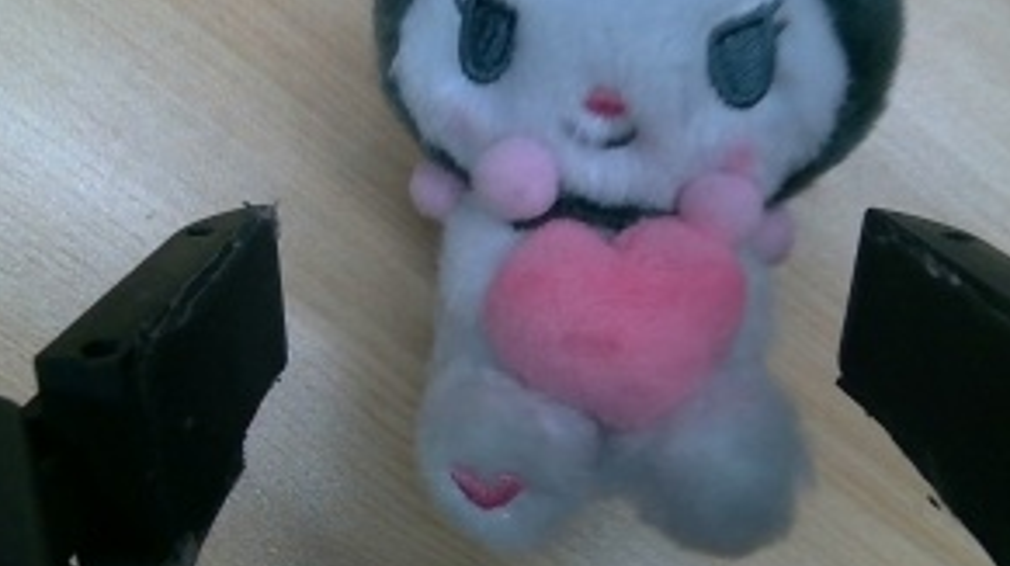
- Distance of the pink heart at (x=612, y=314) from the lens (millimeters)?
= 85
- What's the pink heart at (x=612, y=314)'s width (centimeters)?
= 2.7
